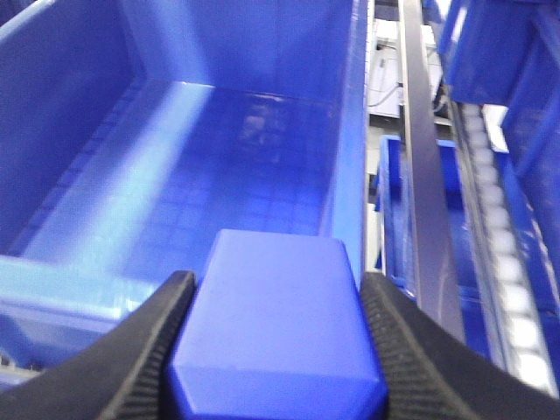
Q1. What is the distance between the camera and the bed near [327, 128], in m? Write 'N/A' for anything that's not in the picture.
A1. N/A

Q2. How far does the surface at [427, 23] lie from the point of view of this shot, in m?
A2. 0.849

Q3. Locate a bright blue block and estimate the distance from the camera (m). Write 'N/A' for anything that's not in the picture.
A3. [276, 324], 0.089 meters

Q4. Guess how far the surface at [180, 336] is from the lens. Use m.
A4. 0.088

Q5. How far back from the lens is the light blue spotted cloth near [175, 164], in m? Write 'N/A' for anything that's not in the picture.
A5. N/A

